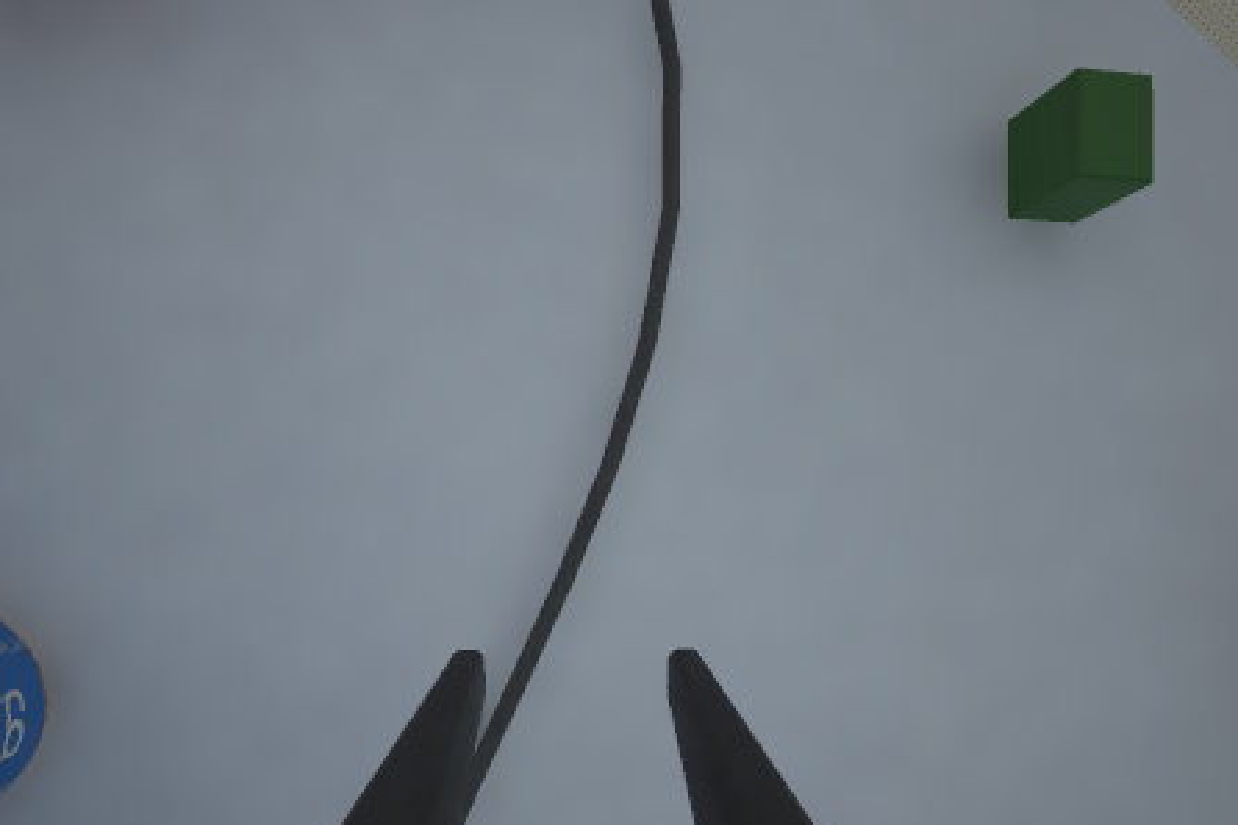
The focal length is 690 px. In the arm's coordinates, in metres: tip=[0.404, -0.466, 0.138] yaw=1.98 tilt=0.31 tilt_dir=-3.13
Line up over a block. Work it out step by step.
Block: pixel (1081, 145)
Where the gripper would land: (545, 618)
Offset right in the picture: about 0.141 m
Offset up in the picture: about 0.125 m
Picture right, in the arm's axes = (cos(yaw), sin(yaw)) = (cos(1.98), sin(1.98)) = (-0.398, 0.917)
Picture up, in the arm's axes = (-sin(yaw), cos(yaw)) = (-0.917, -0.398)
Move = offset right * picture right + offset up * picture up = 0.141 * (-0.398, 0.917) + 0.125 * (-0.917, -0.398) = (-0.171, 0.080) m
Goal = tip + move = (0.404, -0.466) + (-0.171, 0.080) = (0.233, -0.386) m
Distance to move = sqrt((-0.171)^2 + 0.080^2) = 0.189 m
Lined up before the move (within 0.02 m)? 0.189 >= 0.02, so no
